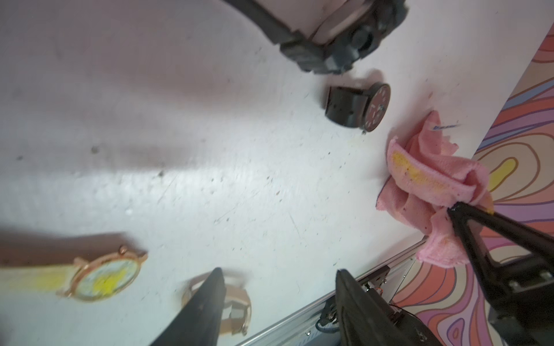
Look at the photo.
(1) Distance of the spot at x=334, y=229 from the lens? Answer in centimeters. Tell me briefly.
Solution: About 25.2 centimetres from the camera.
(2) For this image, determine the depth of the spot at x=445, y=192. Answer in centimeters. Tell me briefly.
Solution: Depth: 19.3 centimetres.
(3) distance from camera to the spot at x=295, y=304? Answer in centimeters. Tell me briefly.
Solution: It's 29.0 centimetres away.
(4) Looking from the camera, how much further away is the spot at x=463, y=203 than the spot at x=315, y=77? Answer in centimeters. Tell me briefly.
Solution: I'd say 5.1 centimetres.
(5) From where the camera is, is the spot at x=165, y=151 the more distant one compared to the spot at x=370, y=143?
Solution: no
